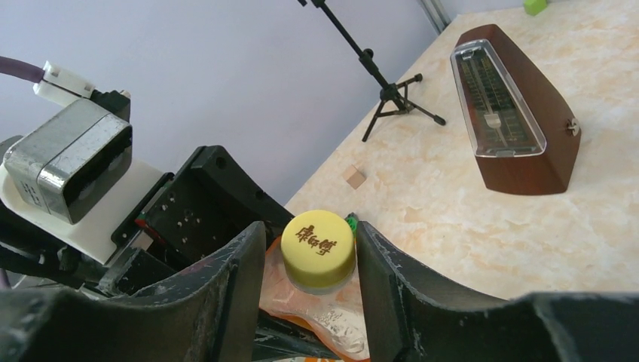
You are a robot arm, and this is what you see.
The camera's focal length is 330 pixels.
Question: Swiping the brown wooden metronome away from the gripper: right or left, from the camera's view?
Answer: right

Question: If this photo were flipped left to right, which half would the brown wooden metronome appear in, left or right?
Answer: left

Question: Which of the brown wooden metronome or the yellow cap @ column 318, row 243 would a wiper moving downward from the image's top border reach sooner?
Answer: the brown wooden metronome

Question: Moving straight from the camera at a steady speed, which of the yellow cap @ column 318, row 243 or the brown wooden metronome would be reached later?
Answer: the brown wooden metronome

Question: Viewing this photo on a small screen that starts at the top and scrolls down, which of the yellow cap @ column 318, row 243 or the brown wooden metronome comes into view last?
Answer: the yellow cap

